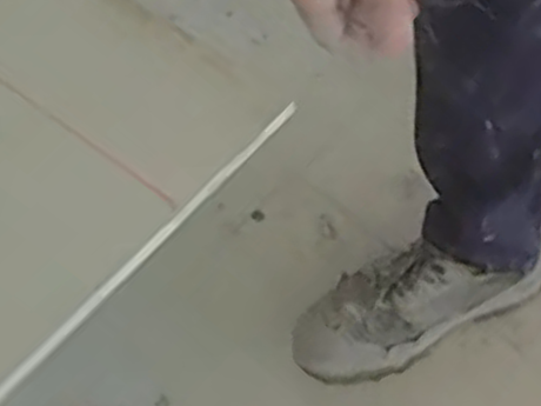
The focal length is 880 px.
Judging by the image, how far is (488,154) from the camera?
700mm

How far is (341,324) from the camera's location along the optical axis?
0.774m

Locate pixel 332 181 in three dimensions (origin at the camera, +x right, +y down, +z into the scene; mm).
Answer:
(64, -21, 906)

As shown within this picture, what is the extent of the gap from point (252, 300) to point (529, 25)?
403 mm

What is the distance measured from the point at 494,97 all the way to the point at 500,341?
0.273 meters

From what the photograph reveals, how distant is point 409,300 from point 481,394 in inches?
4.76

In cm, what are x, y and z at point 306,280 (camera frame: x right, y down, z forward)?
(3.7, 7.7, 88.0)

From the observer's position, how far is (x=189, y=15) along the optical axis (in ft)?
3.463

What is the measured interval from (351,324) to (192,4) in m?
0.472

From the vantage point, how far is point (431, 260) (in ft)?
2.503

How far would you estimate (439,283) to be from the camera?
0.758 metres

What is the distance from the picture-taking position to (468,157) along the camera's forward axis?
713mm

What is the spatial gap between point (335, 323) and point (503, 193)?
7.42 inches

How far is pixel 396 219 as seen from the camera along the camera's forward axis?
0.903 meters

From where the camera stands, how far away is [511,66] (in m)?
0.623

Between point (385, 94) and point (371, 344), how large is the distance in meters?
0.278

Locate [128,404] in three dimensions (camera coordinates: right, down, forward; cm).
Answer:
(-12.3, 18.2, 83.6)

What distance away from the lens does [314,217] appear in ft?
2.948
